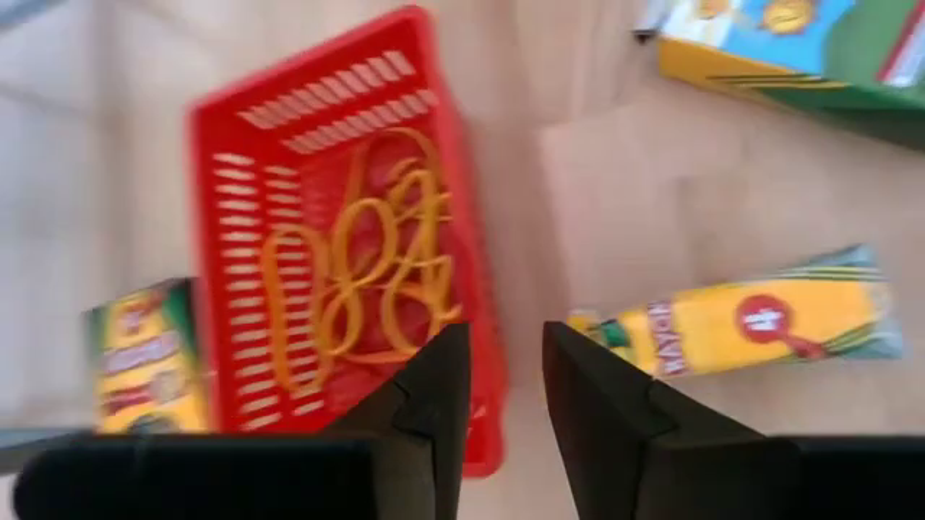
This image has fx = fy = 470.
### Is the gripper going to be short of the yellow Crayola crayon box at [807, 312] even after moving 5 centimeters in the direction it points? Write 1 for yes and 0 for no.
0

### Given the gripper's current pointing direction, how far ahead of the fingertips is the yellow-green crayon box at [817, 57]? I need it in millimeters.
around 56 millimeters

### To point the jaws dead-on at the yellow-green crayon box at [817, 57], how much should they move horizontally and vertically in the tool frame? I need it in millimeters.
95 millimeters right, 66 millimeters up

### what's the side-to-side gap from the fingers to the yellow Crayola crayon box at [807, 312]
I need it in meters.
0.091 meters right

